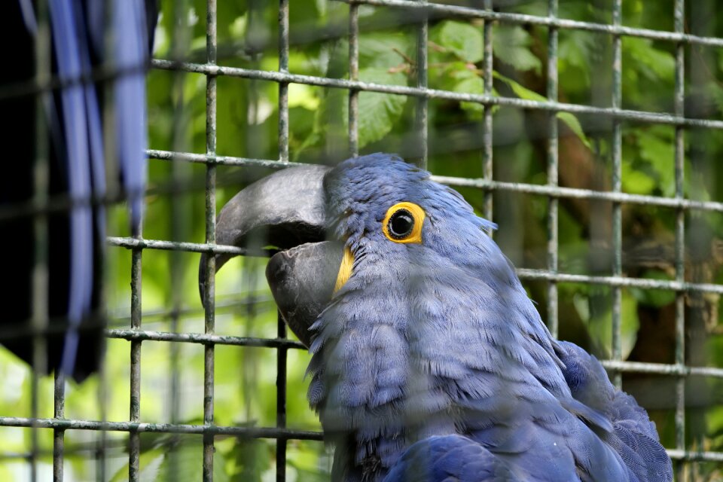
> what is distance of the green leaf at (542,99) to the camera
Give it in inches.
26.0 in
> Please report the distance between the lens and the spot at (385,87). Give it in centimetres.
62.4 cm
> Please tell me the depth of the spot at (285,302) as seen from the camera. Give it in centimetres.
58.7 cm
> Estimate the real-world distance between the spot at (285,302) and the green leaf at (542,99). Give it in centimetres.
18.0 cm
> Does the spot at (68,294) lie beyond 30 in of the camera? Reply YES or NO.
NO
